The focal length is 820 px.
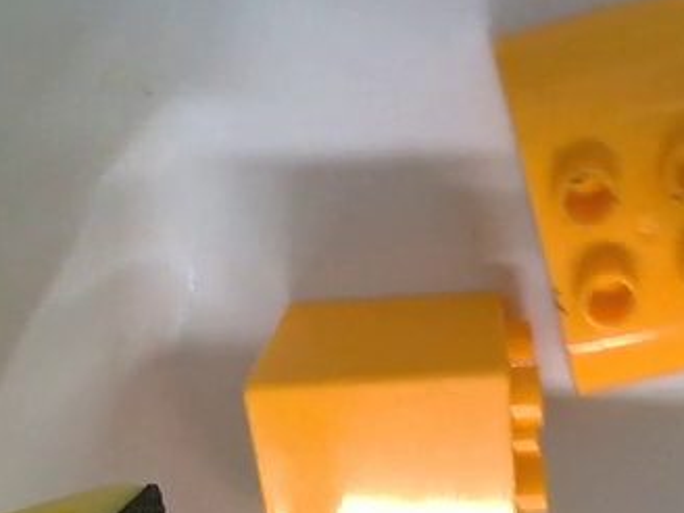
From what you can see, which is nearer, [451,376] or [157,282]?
[451,376]

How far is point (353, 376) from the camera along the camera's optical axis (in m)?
0.121

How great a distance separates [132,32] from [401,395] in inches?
2.98

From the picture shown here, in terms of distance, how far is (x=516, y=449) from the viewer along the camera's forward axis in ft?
0.410

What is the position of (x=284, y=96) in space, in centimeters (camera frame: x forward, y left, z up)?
(13.9, 0.9, 2.7)

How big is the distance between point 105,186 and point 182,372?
3.7 centimetres

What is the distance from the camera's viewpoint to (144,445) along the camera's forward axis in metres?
0.168

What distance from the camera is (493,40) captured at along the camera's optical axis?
13.1 cm

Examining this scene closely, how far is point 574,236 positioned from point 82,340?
95mm

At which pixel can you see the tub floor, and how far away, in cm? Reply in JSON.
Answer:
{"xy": [313, 38], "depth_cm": 13.5}

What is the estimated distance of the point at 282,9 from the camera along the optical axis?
134 millimetres

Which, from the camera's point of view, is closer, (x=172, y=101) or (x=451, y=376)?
(x=451, y=376)

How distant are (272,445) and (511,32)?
7.5cm

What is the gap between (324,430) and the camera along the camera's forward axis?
0.122 metres

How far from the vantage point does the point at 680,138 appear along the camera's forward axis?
115 mm

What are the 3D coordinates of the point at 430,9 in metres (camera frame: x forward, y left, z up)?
(0.132, -0.014, 0.040)

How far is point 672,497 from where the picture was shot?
0.153 m
